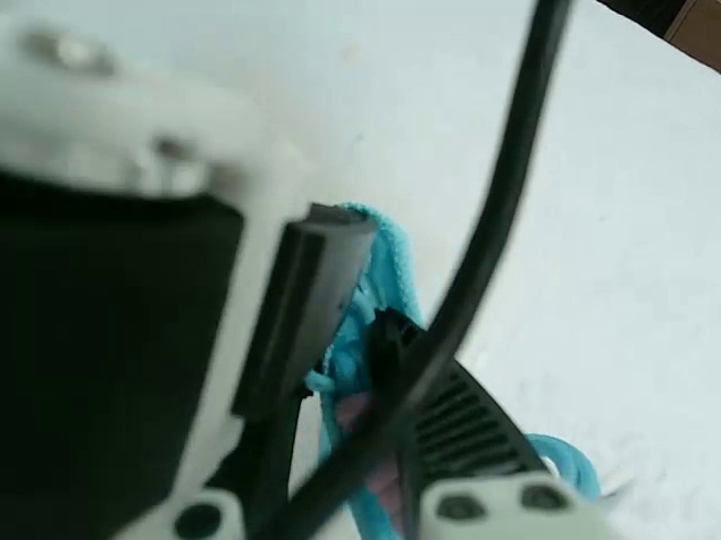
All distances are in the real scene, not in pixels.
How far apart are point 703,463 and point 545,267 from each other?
0.12 m

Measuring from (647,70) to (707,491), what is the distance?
222mm

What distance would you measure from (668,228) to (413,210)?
0.13 meters

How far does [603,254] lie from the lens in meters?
0.28

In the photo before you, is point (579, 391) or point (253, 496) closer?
point (253, 496)

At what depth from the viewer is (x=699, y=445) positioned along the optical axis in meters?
0.26

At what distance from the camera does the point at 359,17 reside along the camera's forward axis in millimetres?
299

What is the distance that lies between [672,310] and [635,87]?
0.12 meters

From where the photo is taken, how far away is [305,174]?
0.949 feet

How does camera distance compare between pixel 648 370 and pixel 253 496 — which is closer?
pixel 253 496

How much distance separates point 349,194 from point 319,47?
9.0 centimetres

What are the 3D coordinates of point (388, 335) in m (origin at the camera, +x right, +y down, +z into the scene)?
(0.007, 0.016, 0.130)

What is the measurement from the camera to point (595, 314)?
272 mm

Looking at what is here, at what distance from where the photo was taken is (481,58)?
0.29 metres

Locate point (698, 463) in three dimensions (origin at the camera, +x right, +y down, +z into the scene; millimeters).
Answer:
(168, 96, 260)

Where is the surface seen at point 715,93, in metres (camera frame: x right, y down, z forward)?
(0.194, -0.097, 0.282)

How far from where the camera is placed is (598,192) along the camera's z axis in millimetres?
279

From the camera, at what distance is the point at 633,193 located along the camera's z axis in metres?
0.28

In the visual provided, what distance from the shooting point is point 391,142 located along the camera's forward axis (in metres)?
0.29

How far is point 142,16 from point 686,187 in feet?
1.06

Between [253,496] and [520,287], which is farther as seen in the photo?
[520,287]
